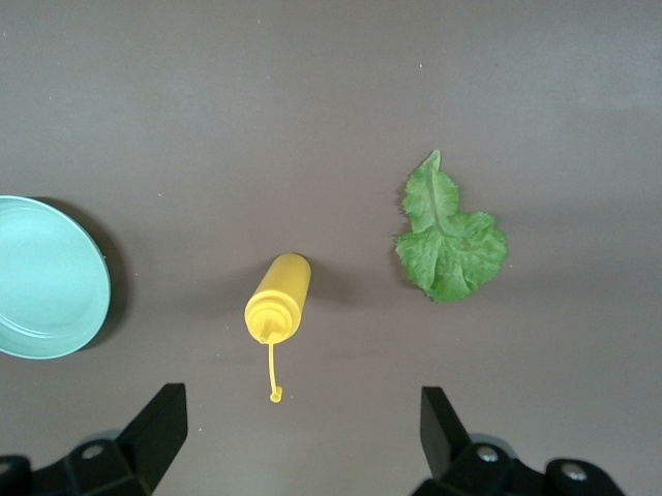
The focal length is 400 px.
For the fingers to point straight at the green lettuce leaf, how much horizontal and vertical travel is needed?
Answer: To line the gripper up with the green lettuce leaf, it should move 15.0 cm right and 2.5 cm up.
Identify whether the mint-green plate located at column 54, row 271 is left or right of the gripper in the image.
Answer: To line up with the mint-green plate, the gripper must shift left.
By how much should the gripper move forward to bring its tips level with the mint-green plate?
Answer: The approach-axis offset between the TCP and the mint-green plate is 31.5 cm.
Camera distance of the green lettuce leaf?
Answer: The green lettuce leaf lies at roughly 45.4 cm from the camera.
